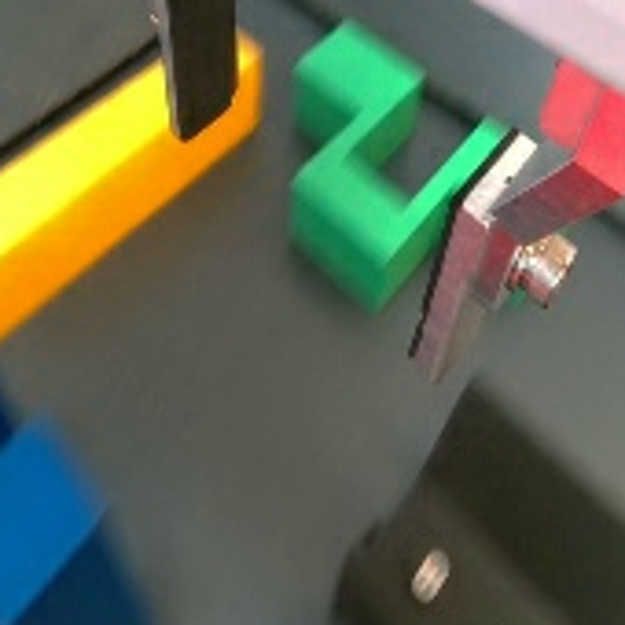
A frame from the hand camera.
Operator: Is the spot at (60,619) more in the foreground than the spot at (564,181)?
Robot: No
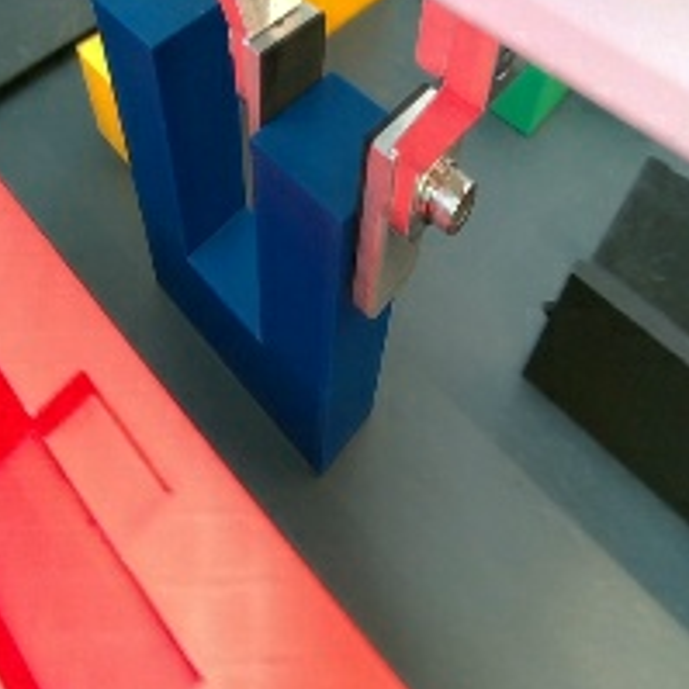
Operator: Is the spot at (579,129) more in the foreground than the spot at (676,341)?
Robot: No
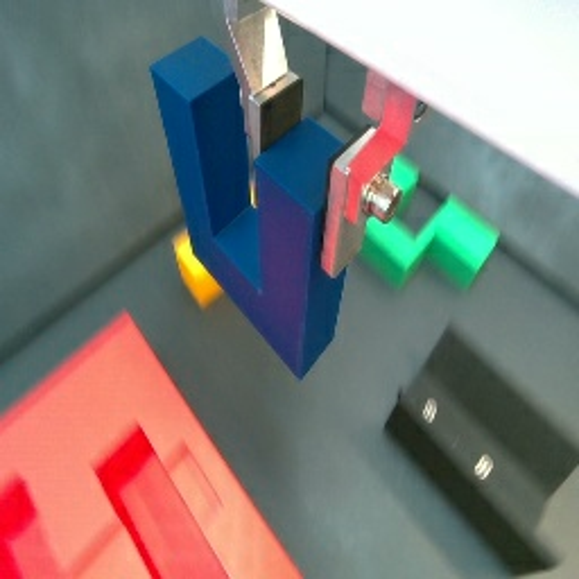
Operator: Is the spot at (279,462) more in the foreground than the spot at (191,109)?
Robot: No
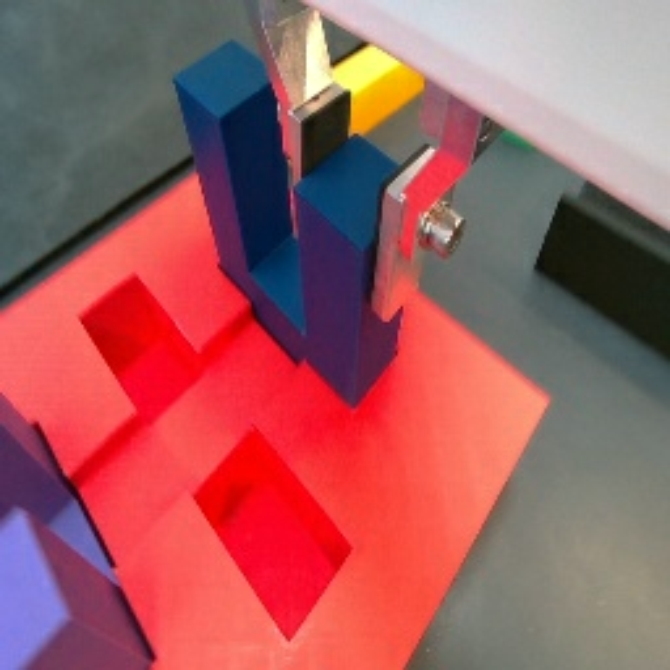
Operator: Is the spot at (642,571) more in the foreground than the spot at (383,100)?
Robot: Yes
